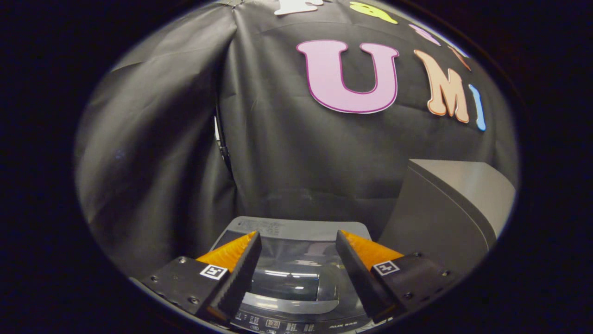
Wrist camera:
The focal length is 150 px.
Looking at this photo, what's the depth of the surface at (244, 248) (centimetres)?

approx. 10.8cm

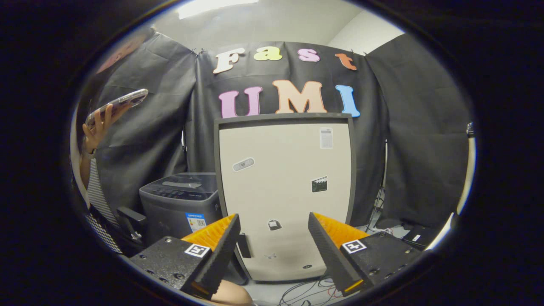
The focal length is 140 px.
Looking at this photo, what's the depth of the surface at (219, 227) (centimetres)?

approx. 10.7cm

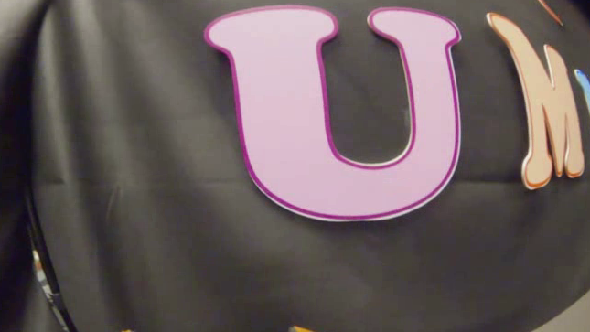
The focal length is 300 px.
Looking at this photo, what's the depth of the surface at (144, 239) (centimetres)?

approx. 29.7cm

